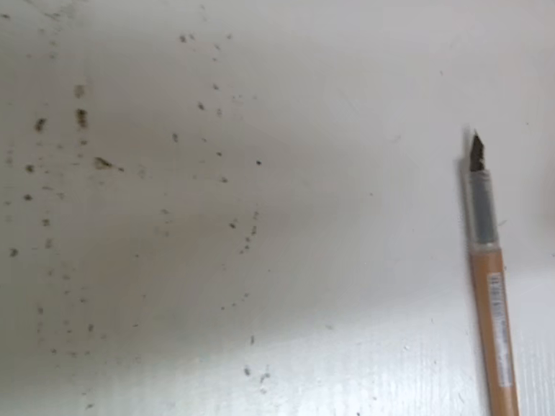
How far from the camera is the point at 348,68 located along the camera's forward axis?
0.569 ft

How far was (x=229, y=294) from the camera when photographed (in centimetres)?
16.8

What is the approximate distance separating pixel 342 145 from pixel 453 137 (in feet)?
0.15

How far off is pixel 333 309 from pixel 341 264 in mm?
15

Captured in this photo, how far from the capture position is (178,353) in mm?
166

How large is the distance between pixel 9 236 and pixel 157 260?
0.04 metres

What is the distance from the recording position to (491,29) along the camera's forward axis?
185 mm

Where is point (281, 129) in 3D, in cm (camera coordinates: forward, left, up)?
(17.0, -0.3, 2.6)

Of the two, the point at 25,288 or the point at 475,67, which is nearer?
the point at 25,288

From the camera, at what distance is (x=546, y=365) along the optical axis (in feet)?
0.63

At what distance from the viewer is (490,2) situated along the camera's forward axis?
0.604ft

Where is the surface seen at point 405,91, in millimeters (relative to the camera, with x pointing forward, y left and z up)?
(178, -50, 42)

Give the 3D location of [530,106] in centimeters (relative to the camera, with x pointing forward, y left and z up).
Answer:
(18.9, -11.0, 4.1)

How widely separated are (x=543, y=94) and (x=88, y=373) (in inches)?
7.69

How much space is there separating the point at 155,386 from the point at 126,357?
12 millimetres

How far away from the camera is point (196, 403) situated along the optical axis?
167mm

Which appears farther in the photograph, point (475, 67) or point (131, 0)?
point (475, 67)

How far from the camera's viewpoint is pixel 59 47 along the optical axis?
0.16 meters

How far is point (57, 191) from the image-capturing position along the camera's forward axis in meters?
0.16
